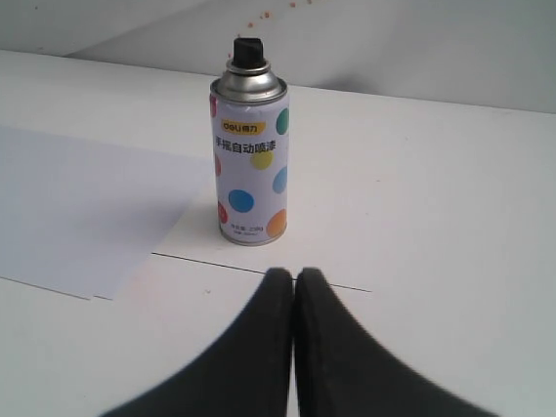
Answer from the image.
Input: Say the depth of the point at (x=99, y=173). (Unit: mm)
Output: Looks like 503 millimetres.
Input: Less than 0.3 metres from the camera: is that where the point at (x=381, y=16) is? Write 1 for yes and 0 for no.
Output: 0
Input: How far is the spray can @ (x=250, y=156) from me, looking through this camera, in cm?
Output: Maybe 36.3 centimetres.
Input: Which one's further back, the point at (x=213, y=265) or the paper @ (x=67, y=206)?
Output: Looks like the paper @ (x=67, y=206).
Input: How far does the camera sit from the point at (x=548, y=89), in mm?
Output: Somewhere near 617 millimetres.
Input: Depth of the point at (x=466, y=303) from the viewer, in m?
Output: Roughly 0.361 metres from the viewpoint.
